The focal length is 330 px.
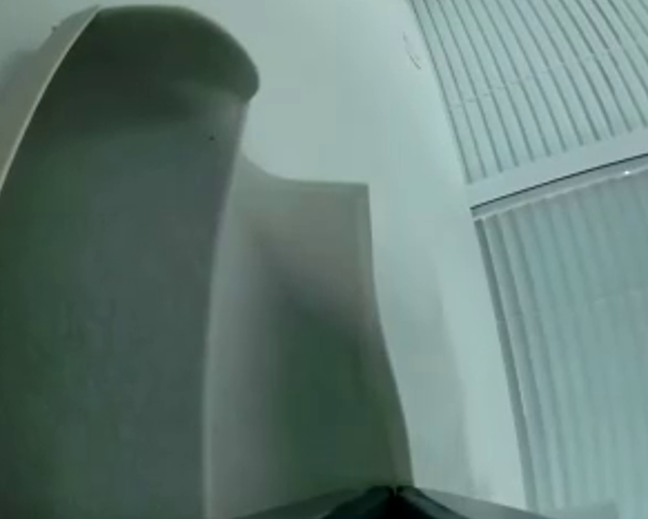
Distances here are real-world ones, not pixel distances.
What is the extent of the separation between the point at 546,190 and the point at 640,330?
0.21m

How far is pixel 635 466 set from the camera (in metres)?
0.24

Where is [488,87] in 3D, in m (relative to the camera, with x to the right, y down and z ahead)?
(0.228, -0.263, 0.441)

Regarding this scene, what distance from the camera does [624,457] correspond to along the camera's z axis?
0.25 metres

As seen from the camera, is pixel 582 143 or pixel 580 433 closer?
pixel 580 433

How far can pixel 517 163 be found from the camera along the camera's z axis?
1.309 ft

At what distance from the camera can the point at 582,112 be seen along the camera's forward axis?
0.35 m

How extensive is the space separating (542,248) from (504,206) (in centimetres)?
7.4

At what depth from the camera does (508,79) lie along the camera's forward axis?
1.391 ft

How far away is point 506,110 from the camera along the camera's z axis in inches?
16.51

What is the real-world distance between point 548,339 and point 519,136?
0.28 metres

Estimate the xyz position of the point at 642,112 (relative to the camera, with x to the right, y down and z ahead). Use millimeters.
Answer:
(385, -211, 300)

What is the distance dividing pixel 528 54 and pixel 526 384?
474mm

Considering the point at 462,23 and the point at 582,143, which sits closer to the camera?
the point at 582,143

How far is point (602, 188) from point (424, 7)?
46.1 centimetres

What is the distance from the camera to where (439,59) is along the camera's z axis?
50.1 cm

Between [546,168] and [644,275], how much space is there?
7.09 inches

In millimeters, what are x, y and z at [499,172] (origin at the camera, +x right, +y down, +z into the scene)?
(226, -122, 405)

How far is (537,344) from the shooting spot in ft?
1.15

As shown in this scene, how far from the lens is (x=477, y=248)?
39.7 cm
